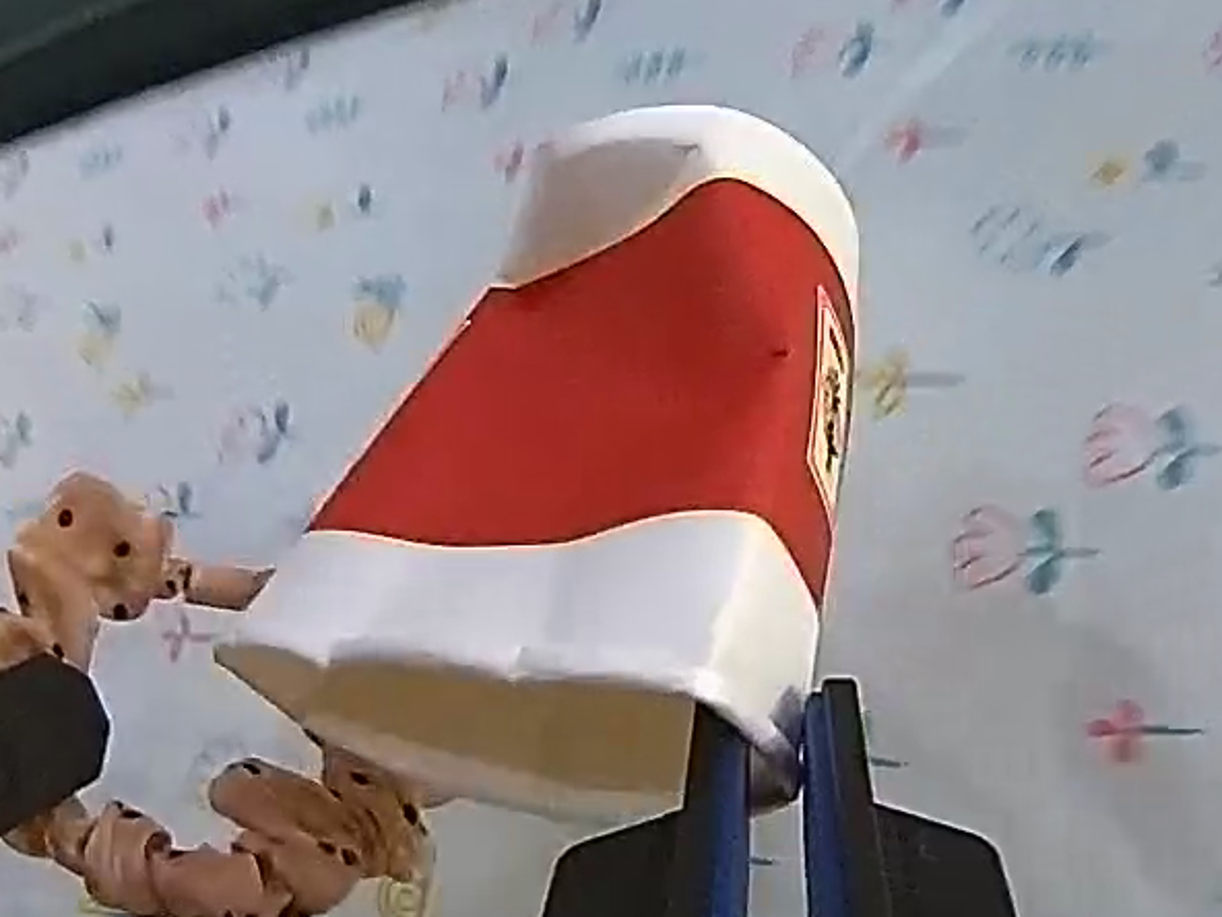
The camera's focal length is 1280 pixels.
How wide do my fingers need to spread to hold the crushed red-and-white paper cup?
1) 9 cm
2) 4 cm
1) 9 cm
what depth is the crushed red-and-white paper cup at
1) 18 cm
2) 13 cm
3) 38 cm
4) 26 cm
2) 13 cm
